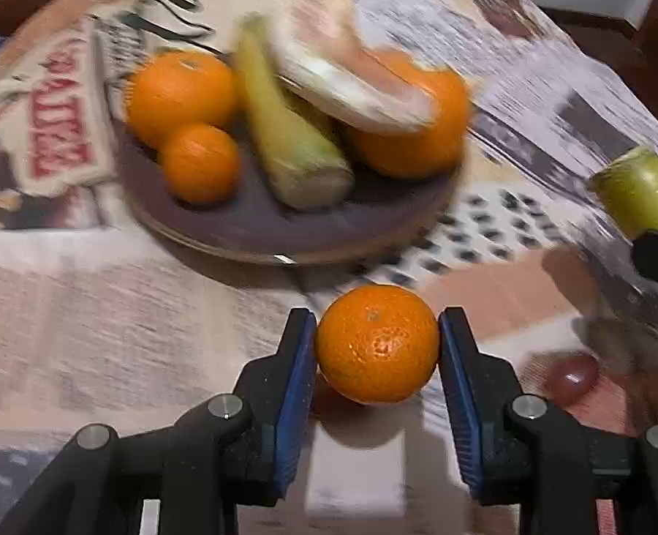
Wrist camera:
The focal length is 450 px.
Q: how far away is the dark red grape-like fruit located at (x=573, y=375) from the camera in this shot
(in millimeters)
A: Approx. 162 millimeters
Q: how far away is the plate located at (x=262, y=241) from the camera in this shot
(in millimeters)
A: Approx. 191 millimeters
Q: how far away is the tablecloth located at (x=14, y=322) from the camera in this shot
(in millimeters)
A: Approx. 163 millimeters
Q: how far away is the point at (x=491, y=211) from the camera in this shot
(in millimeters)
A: Approx. 227 millimeters
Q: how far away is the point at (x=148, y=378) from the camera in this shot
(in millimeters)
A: Approx. 164 millimeters
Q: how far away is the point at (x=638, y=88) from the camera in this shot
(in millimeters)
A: Approx. 1443 millimeters
